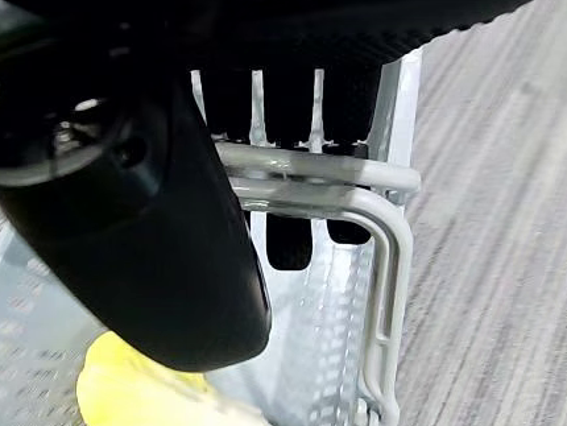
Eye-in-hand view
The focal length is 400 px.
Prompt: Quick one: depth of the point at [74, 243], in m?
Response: 0.054 meters

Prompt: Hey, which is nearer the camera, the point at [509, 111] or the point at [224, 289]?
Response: the point at [224, 289]

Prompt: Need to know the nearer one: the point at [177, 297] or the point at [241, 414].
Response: the point at [177, 297]

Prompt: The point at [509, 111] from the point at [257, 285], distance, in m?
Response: 0.914 meters

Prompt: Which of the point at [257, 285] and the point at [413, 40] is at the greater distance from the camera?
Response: the point at [257, 285]

